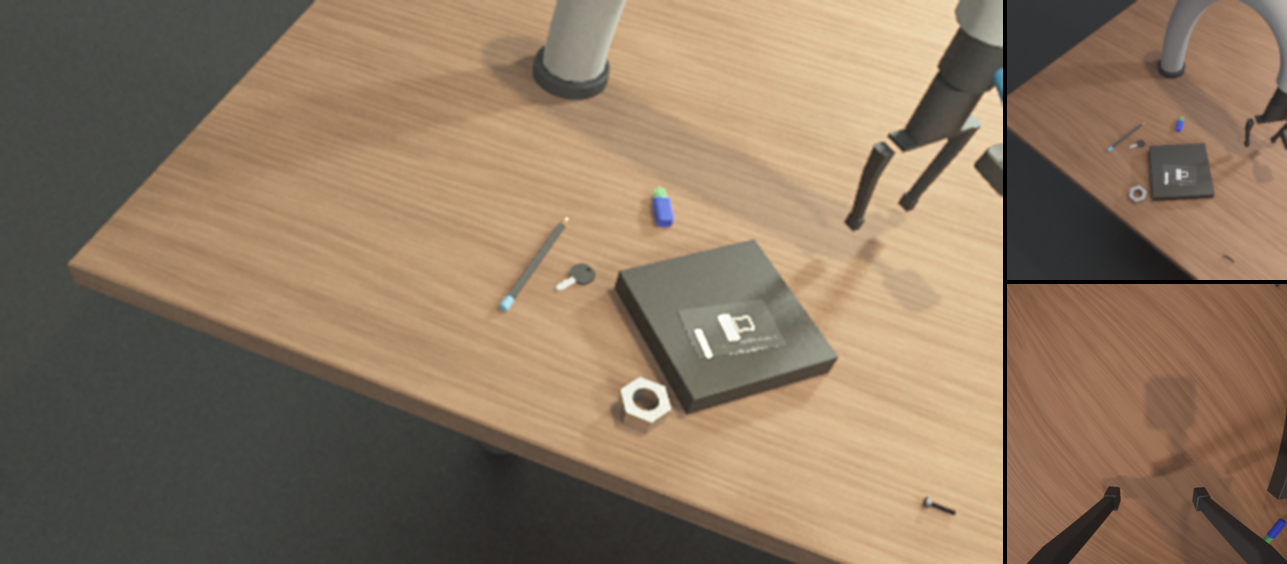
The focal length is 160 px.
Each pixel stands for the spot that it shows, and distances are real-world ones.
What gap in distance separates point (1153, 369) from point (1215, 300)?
0.357ft

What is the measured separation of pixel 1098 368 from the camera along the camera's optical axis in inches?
5.75

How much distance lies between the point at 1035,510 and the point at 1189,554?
0.23 metres

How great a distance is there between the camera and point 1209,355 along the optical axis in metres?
0.14

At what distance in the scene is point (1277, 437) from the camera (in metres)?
0.15

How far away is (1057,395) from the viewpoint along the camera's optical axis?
5.94 inches

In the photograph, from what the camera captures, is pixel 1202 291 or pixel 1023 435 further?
pixel 1023 435

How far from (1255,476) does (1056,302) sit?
31.4cm

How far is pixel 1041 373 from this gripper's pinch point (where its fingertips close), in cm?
17.2

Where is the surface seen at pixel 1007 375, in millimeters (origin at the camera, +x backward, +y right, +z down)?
(-150, -179, -61)

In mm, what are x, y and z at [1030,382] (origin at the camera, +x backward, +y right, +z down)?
(-150, -133, -47)

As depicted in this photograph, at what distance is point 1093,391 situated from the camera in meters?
0.15

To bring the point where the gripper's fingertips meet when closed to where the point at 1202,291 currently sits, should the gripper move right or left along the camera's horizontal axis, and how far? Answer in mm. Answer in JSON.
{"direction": "right", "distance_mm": 51}

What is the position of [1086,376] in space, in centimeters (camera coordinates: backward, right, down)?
(-14.7, -6.0, -4.6)

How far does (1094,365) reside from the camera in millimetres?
146

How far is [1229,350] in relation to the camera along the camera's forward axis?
0.14m

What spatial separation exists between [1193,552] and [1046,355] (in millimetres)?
310

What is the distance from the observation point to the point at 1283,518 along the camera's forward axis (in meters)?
0.16

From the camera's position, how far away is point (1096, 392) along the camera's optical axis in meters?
0.15

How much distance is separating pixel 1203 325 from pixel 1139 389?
0.307 feet

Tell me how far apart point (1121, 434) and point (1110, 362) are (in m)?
0.07

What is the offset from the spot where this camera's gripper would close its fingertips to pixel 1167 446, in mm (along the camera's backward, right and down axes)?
(-21, 11, -41)
